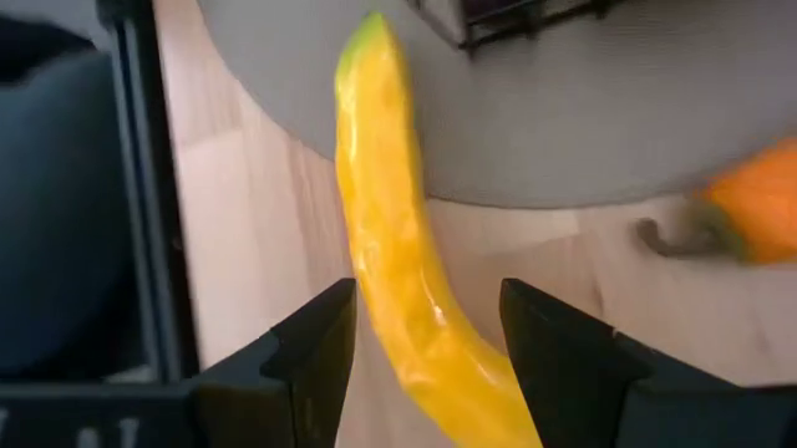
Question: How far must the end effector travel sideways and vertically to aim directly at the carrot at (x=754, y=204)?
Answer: Needs 9.4 centimetres to the right and 2.0 centimetres up to point at the carrot at (x=754, y=204).

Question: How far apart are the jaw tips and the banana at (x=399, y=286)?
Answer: That's about 3.3 centimetres.

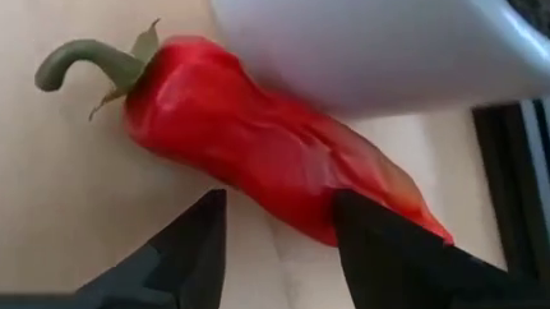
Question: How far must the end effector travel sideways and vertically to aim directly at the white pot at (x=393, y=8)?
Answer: Needs 2.2 centimetres to the right and 5.3 centimetres up to point at the white pot.

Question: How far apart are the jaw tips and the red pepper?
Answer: That's about 2.2 centimetres.

